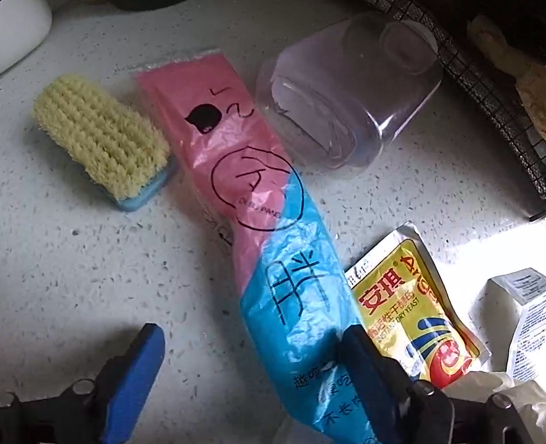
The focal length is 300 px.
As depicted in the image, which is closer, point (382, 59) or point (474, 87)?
point (382, 59)

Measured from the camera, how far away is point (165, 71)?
4.76 inches

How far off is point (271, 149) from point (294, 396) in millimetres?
94

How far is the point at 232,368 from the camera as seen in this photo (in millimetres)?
104

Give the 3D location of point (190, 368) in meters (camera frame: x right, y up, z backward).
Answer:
(-0.032, -0.056, -0.102)

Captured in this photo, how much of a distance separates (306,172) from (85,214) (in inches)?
4.06

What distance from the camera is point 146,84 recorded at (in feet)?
0.387

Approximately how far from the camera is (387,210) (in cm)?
13.8

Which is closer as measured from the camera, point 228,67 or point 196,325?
point 196,325

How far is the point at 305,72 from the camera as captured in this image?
10.5cm

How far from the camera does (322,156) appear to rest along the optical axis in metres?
0.134

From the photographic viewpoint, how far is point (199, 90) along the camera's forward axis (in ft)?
0.393

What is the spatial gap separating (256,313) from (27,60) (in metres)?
0.241

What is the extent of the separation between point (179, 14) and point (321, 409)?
246mm

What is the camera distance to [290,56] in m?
0.106

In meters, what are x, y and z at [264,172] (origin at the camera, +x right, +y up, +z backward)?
(-0.003, 0.019, -0.112)

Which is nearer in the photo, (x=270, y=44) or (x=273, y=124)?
(x=273, y=124)

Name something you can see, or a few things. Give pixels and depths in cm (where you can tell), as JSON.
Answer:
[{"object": "white speckled counter", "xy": [4, 261], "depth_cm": 9.9}, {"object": "clear plastic bottle", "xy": [348, 91]}, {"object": "yellow scrub brush", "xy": [101, 140], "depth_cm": 9.9}, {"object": "yellow yeast packet", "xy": [411, 309], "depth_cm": 12.2}]
